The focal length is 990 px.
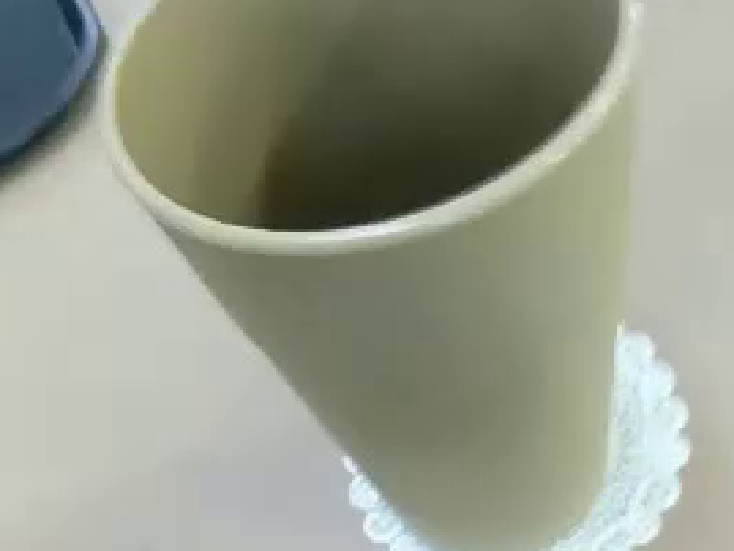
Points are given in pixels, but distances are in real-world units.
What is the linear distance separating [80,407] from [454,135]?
0.17 meters

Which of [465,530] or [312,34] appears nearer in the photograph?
[312,34]

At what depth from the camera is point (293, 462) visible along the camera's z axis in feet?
0.95

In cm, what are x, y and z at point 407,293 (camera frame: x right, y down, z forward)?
(0.6, 0.2, 13.5)

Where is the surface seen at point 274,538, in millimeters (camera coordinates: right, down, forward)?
(-27, 75, 276)

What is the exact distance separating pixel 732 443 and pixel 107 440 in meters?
0.19

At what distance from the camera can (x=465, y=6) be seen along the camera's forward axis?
0.19 meters

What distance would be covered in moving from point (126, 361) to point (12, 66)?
0.633ft

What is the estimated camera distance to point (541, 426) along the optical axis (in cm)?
18.5

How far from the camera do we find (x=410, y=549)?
26.3 cm

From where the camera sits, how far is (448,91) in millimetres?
207

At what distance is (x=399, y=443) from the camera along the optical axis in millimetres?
183

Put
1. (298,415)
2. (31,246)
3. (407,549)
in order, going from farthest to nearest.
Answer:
(31,246)
(298,415)
(407,549)

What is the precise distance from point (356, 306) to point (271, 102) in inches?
2.89

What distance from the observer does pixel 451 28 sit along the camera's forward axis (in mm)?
195

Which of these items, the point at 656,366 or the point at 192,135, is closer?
the point at 192,135

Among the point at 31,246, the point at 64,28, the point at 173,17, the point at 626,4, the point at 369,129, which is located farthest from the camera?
the point at 64,28

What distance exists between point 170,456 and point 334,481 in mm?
55

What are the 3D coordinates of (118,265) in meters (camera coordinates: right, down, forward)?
(-0.090, -0.004, 0.353)

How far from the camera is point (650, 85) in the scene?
0.34m

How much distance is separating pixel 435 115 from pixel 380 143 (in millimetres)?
14

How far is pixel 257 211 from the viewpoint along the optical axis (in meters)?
0.21
